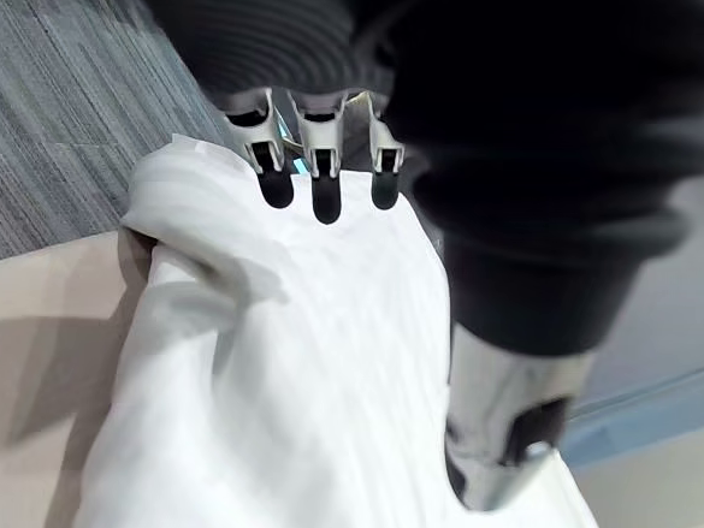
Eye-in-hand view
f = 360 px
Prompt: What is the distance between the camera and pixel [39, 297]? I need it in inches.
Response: about 4.9 inches

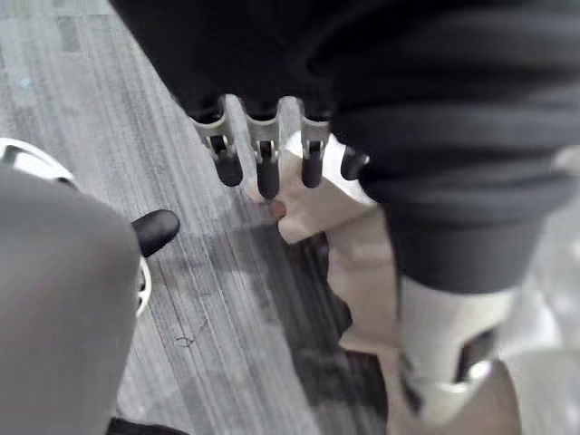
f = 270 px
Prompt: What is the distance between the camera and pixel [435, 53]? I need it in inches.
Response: about 1.7 inches

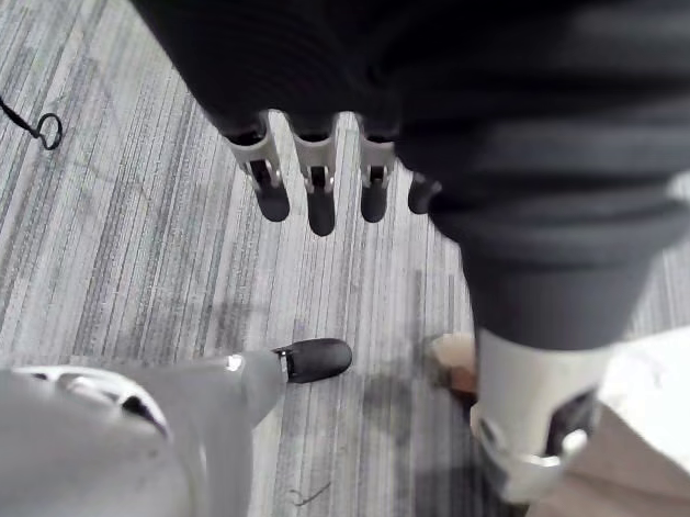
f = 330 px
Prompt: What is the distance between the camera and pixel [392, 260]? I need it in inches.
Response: about 25.0 inches

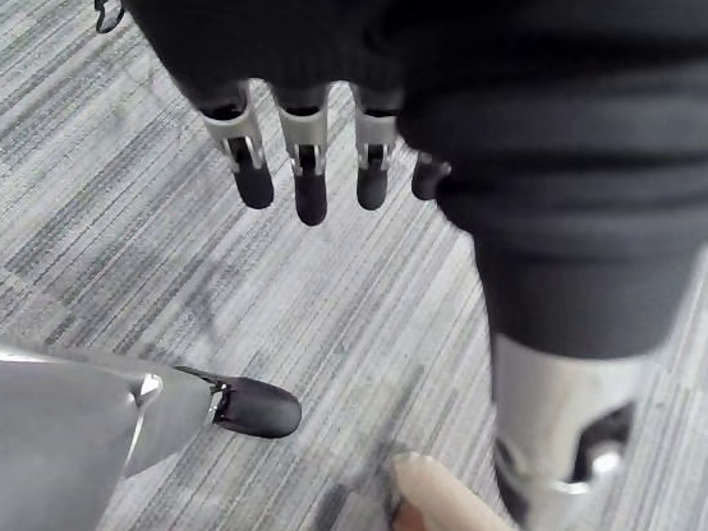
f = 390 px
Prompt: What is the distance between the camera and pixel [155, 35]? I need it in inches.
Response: about 2.7 inches

